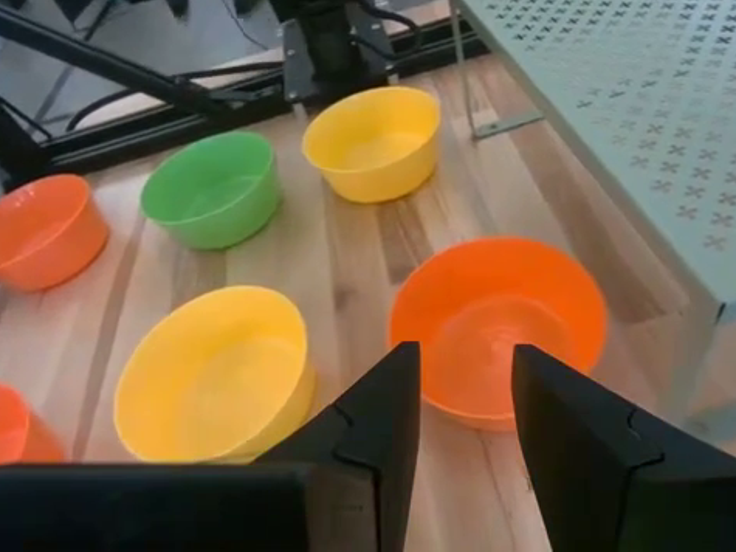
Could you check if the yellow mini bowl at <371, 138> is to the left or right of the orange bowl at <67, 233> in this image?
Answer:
right
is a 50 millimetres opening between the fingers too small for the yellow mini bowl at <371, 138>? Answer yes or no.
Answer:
Yes.
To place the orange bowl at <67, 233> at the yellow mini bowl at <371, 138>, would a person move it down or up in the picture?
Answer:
up
